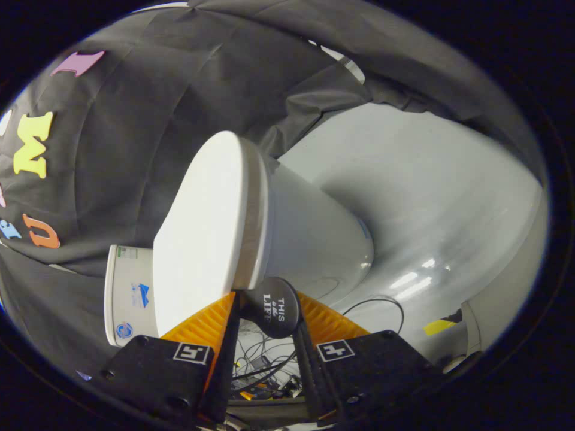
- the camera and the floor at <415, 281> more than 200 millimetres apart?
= Yes
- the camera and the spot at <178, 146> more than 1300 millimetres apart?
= No
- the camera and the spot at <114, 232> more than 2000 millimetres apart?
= No
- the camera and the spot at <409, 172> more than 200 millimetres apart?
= Yes
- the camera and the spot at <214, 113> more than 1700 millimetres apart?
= No
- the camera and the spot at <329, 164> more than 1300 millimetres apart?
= No
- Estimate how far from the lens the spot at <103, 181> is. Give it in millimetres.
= 622
